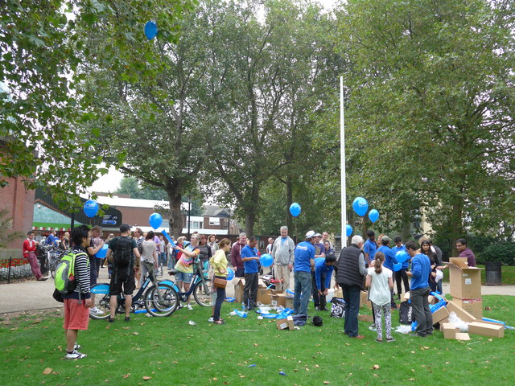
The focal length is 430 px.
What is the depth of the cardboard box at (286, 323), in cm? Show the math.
Endpoints: (276, 323), (294, 323)
Physical span ≈ 35.7 cm
Span in the image = 294 − 276 = 18 px
Distance = focal length × physical span ÷ span in the image = 430 × 35.7 ÷ 18 = 852.8 cm
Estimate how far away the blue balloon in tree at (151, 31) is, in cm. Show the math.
Endpoints: (150, 20), (150, 40)
Physical span ≈ 32.5 cm
Span in the image = 40 − 20 = 20 px
Distance = focal length × physical span ÷ span in the image = 430 × 32.5 ÷ 20 = 698.8 cm
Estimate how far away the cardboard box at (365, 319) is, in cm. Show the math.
Endpoints: (358, 317), (373, 320)
Physical span ≈ 34.5 cm
Span in the image = √((373 − 358)² + (320 − 317)²) = 15 px
Distance = focal length × physical span ÷ span in the image = 430 × 34.5 ÷ 15 = 989.0 cm
